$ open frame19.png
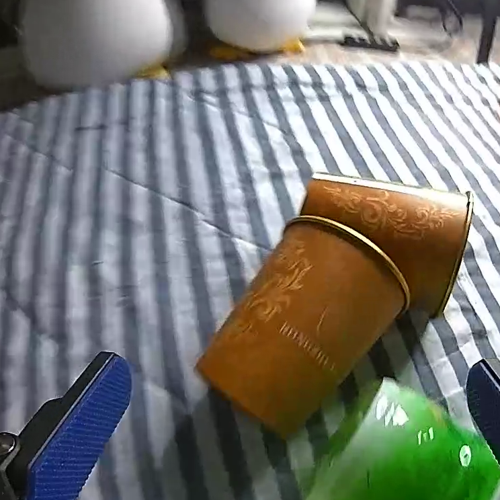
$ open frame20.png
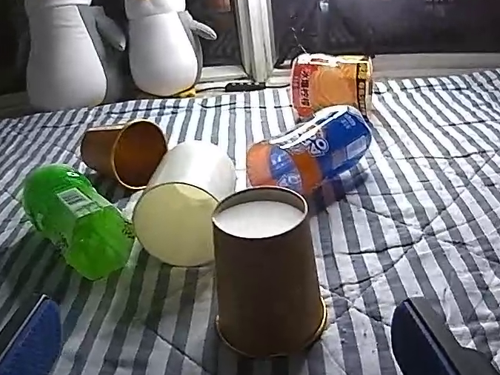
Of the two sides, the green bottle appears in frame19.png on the right.
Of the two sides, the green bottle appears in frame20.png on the left.
